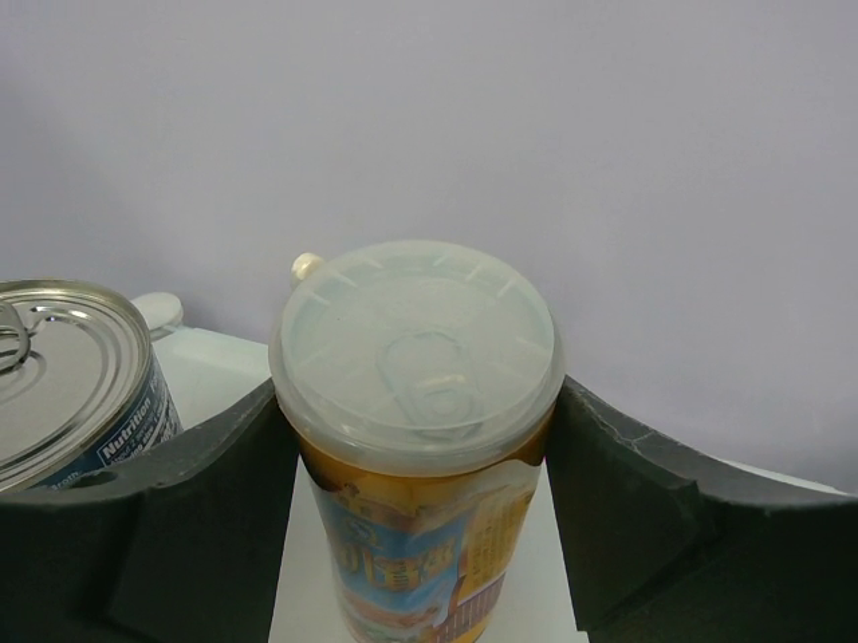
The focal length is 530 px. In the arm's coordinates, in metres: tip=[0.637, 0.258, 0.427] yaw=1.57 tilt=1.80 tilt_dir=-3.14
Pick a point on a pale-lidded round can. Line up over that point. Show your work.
Pale-lidded round can: pixel (416, 355)
Where the gripper would land: (422, 382)
Offset right in the image ~ -0.002 m
Offset up in the image ~ -0.023 m (as if seen from straight overhead; perspective puts the point's pixel above the landing spot)
Image right, in the arm's axes = (cos(yaw), sin(yaw)) = (cos(1.57), sin(1.57)) = (0.001, 1.000)
Image up, in the arm's axes = (-sin(yaw), cos(yaw)) = (-1.000, 0.001)
Move = offset right * image right + offset up * image up = -0.002 * (0.001, 1.000) + (-0.023) * (-1.000, 0.001) = (0.023, -0.002) m
New position = tip + move = (0.637, 0.258) + (0.023, -0.002) = (0.660, 0.256) m
Length of the move = sqrt(0.023**2 + (-0.002)**2) = 0.023 m
Already lined up (within 0.02 m)? 0.023 >= 0.02, so no
